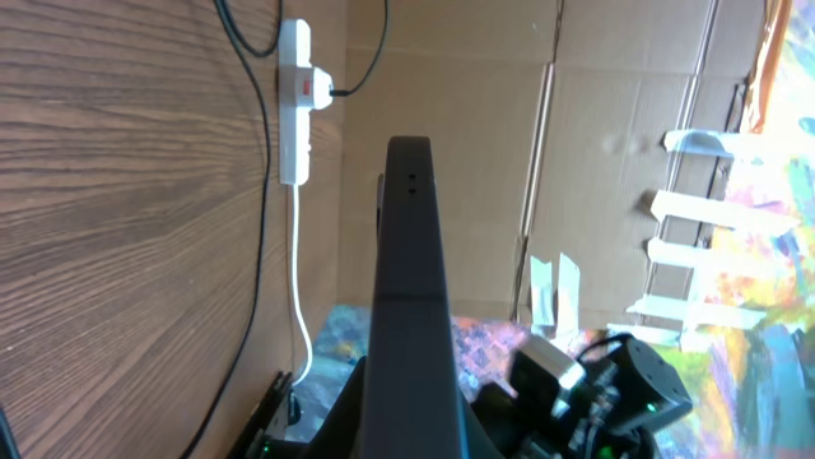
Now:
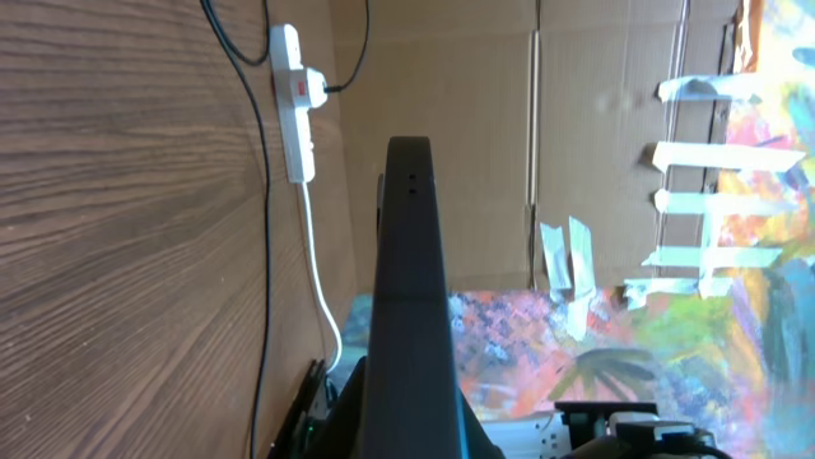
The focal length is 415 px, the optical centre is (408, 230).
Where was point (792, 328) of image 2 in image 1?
[767, 393]
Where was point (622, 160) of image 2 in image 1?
[620, 203]
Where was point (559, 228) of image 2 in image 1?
[549, 263]
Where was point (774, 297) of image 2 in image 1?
[753, 360]
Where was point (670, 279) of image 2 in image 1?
[653, 329]
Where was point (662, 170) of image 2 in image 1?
[659, 218]
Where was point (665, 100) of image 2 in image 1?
[670, 149]
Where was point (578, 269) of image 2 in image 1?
[563, 307]
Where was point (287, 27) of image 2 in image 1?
[300, 22]
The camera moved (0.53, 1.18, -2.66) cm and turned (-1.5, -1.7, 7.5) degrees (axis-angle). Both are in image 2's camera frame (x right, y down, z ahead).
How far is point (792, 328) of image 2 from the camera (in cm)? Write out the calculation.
Same point in image 1: (767, 393)
Lens distortion: small
Without the rotation = (767, 393) rotated by (1.5, 1.7, -7.5) degrees = (804, 335)
Parallax in x = 804 - 792 = 12 px
Pixels from centre = 804 - 408 = 396 px
Depth = (focal length * move right - pixels from centre * move ahead) / parallax = (415 * 0.53 - 396 * (-2.66)) / 12 = (219.95 - (-1053.36)) / 12 = 1273.31 / 12 = 106.1 cm
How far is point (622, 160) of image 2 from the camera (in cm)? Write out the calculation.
Same point in image 1: (620, 203)
Lens distortion: small
Without the rotation = (620, 203) rotated by (1.5, 1.7, -7.5) degrees = (630, 163)
Parallax in x = 630 - 622 = 8 px, too small to triangulate
Depth by eye: about 95.2 cm
